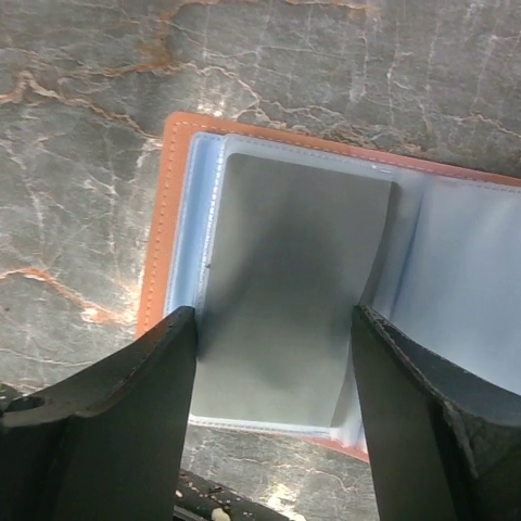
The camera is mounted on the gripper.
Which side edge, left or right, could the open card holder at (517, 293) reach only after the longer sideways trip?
Left.
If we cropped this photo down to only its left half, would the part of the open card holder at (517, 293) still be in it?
No.
